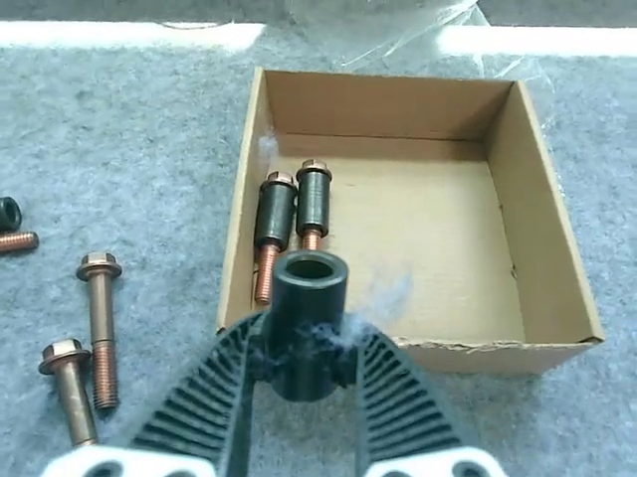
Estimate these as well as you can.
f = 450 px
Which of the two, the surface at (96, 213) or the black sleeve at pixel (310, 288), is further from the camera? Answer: the surface at (96, 213)
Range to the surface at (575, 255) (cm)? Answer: ~19.5 cm
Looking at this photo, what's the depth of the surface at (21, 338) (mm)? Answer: ~214 mm
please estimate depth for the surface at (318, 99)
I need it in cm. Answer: ~26.5 cm
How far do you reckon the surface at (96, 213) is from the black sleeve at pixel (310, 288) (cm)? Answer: ~19.5 cm
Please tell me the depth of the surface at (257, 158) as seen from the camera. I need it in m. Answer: ~0.236 m
